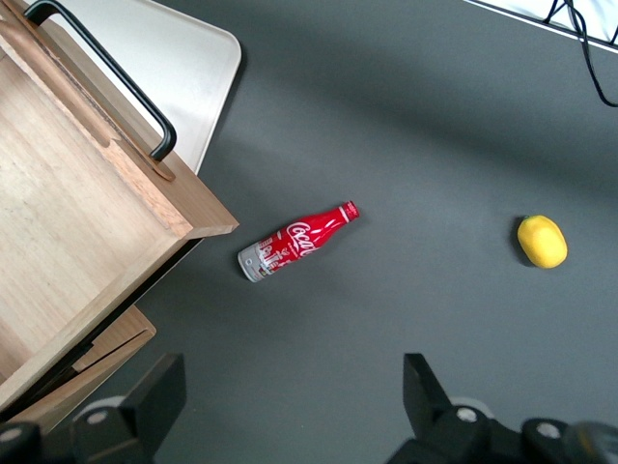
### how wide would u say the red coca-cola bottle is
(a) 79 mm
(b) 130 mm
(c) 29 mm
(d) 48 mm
(d)

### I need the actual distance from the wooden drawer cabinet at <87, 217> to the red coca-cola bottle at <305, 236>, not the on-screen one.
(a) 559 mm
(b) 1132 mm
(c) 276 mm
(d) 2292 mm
(c)

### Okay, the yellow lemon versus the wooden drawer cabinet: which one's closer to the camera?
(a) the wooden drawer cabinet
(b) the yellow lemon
(a)

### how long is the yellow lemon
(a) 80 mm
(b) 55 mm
(a)

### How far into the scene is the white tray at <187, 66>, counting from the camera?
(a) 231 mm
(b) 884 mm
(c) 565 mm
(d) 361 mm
(c)

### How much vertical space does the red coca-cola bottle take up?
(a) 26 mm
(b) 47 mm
(b)

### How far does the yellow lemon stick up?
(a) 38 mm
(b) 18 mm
(a)

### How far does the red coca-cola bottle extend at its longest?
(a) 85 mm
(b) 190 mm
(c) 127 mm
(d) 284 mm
(b)

